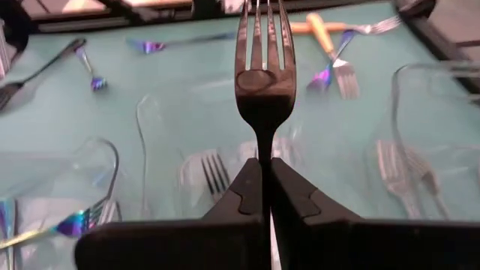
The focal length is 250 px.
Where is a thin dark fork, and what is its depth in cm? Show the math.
Position in the image: (215, 172)
Edges: (206, 180), (227, 173)
Size in the image = √((227 − 206)² + (180 − 173)²) = 22 px
Real size ≈ 2.5 cm
Distance = focal length × real size ÷ size in the image = 250 × 2.5 ÷ 22 = 28.4 cm
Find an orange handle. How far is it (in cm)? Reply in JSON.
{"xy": [313, 19], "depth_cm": 44.3}
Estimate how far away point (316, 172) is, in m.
0.280
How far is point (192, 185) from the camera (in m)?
0.280
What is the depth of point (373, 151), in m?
0.293
